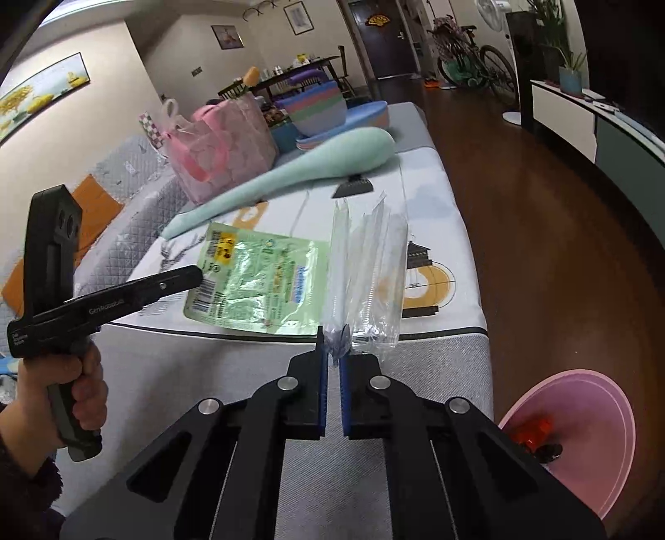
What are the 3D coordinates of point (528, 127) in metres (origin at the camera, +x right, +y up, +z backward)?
(1.268, 0.942, -1.075)

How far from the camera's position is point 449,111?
67.59 inches

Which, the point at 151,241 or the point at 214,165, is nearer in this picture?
the point at 214,165

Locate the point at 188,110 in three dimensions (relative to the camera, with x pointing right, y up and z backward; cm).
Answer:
(-188.3, 212.1, -243.0)

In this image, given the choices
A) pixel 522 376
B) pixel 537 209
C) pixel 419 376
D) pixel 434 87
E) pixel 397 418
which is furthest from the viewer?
pixel 434 87

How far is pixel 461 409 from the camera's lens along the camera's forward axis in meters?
0.061

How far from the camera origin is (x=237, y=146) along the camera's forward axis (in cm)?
40.0

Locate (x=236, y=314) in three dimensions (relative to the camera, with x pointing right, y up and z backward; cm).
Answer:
(-7.7, -3.3, -19.3)

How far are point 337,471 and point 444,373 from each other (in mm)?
90

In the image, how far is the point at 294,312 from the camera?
19.2 centimetres

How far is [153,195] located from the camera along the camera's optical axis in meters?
0.978

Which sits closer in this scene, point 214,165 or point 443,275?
point 443,275

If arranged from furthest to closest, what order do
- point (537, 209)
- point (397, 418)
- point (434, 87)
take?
1. point (434, 87)
2. point (537, 209)
3. point (397, 418)

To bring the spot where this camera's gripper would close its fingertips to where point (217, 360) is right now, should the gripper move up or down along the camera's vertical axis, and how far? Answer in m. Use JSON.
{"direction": "down", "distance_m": 0.042}

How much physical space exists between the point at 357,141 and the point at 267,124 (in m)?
0.307

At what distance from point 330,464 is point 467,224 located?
86.5 cm

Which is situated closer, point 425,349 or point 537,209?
point 425,349

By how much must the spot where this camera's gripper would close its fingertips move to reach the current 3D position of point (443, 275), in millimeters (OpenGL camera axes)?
(87, 35, -62)

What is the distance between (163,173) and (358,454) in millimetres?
1795

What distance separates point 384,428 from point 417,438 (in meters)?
0.014

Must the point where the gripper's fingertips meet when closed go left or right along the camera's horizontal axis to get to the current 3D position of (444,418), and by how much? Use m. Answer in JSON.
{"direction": "right", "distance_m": 0.032}

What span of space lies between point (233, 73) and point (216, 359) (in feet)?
13.064

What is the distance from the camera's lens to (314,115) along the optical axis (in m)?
0.410

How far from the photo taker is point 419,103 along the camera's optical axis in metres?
2.117

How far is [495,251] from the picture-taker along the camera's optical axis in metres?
0.679

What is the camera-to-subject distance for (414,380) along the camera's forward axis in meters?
0.145

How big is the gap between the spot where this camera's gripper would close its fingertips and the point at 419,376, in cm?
6.3
